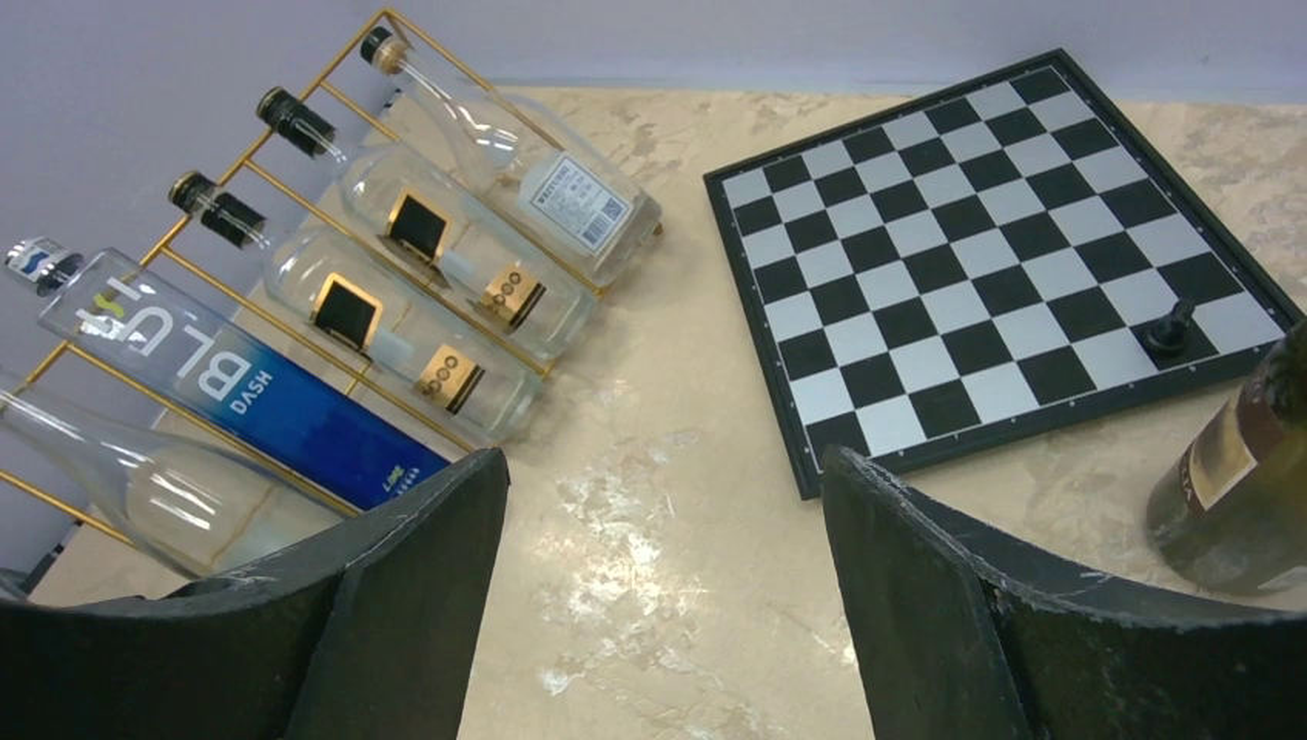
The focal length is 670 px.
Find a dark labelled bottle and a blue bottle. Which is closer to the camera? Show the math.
Dark labelled bottle: pixel (1227, 504), depth ≈ 28.9 cm
Blue bottle: pixel (124, 316), depth ≈ 40.5 cm
Depths: 28.9 < 40.5
Answer: dark labelled bottle
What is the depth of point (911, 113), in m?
0.56
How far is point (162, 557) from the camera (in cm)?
42.4
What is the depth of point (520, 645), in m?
0.46
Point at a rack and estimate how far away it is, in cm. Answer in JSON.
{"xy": [305, 343], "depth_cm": 45.8}
